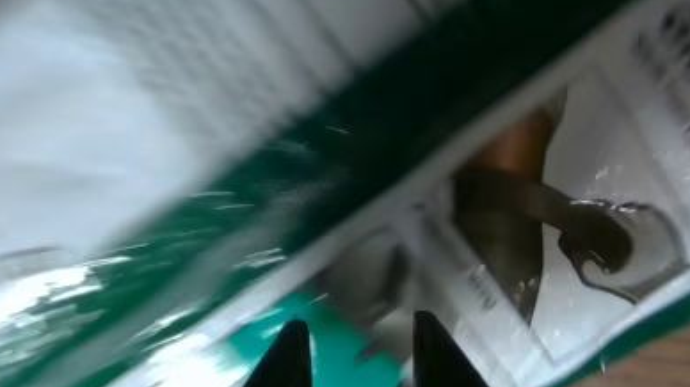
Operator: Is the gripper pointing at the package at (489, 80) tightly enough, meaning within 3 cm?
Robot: No.
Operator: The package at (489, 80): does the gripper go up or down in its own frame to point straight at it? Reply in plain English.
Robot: In the gripper's own frame, pointing straight at the package at (489, 80) requires the gripper to move up.
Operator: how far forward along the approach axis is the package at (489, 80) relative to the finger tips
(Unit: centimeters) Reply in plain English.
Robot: Measured along the approach axis, the fingertips are short of the package at (489, 80) by 4.9 cm.
